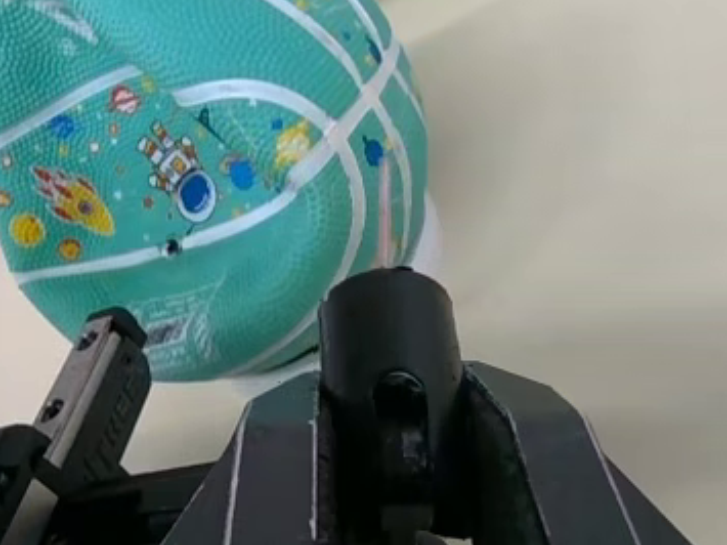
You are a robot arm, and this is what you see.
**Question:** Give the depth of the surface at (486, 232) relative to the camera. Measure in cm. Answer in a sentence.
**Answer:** The range from the camera to the surface at (486, 232) is 29.6 centimeters.

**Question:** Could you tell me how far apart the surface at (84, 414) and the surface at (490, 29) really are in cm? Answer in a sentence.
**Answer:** The distance from the surface at (84, 414) to the surface at (490, 29) is 30.3 centimeters.

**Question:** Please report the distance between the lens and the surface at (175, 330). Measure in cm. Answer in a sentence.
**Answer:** In this image, the depth of the surface at (175, 330) is roughly 27.1 centimeters.

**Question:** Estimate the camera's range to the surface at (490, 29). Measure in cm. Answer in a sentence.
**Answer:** Seen from the camera, the surface at (490, 29) lies at a depth of 39.9 centimeters.

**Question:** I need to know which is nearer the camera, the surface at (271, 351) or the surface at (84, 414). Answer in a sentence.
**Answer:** The surface at (271, 351) and the surface at (84, 414) differ in depth, and the closer of them is the surface at (84, 414).

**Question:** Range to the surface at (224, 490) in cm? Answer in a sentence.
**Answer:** Seen from the camera, the surface at (224, 490) lies at a depth of 7.1 centimeters.

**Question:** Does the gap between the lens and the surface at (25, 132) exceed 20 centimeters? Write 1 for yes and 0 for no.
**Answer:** 1

